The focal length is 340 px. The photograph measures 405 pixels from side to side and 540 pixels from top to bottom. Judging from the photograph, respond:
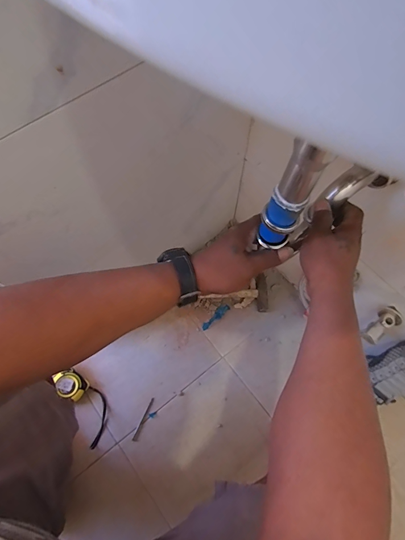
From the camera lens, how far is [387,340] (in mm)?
677

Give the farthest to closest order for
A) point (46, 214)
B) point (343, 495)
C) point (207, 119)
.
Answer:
1. point (207, 119)
2. point (46, 214)
3. point (343, 495)

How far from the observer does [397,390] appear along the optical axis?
642mm

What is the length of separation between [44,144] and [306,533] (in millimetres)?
418

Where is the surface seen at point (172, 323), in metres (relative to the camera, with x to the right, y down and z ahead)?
(-0.074, 0.132, 0.842)

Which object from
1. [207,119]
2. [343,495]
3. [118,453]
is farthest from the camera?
[118,453]

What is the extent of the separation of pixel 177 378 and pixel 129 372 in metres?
0.113

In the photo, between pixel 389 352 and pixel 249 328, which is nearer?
pixel 389 352

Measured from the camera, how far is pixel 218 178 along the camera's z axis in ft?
2.192

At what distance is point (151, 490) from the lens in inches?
28.50

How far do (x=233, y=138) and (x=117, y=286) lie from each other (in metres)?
0.380

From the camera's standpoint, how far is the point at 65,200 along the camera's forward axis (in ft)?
1.427

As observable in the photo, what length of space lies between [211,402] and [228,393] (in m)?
0.044

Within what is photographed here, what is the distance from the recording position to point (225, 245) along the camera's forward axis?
0.384 meters

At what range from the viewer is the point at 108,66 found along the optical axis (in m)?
0.336

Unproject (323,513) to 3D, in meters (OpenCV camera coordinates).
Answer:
(0.088, 0.178, 0.249)

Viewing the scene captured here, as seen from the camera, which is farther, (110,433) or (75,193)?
(110,433)

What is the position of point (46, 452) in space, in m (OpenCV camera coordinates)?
(-0.202, 0.236, 0.439)

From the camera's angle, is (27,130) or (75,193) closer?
(27,130)

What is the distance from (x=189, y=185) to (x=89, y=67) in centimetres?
31.2

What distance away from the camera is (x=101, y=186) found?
46.2 cm

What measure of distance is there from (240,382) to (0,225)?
60.1 centimetres

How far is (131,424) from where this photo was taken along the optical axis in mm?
762
